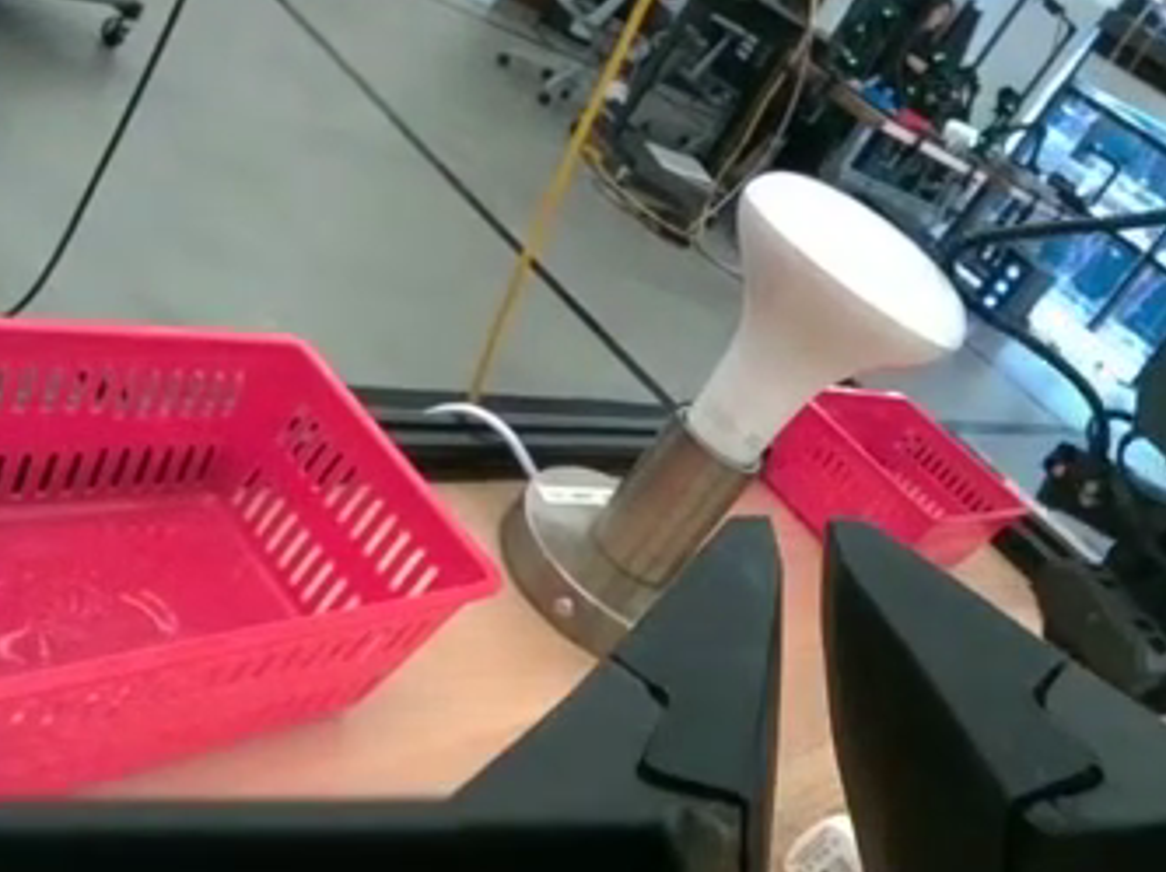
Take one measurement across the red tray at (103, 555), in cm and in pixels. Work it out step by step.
Real size ≈ 11.3 cm
Edges: (60, 325), (157, 762)
Size in the image = √((157 − 60)² + (762 − 325)²) = 448 px
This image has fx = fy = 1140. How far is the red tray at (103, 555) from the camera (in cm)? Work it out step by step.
Distance from the camera = focal length × real size ÷ size in the image = 1140 × 11.3 ÷ 448 = 28.8 cm
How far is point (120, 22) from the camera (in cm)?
296.6
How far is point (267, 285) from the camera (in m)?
2.379
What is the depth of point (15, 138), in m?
2.276
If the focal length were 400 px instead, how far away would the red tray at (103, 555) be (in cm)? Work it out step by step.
Distance from the camera = focal length × real size ÷ size in the image = 400 × 11.3 ÷ 448 = 10.1 cm
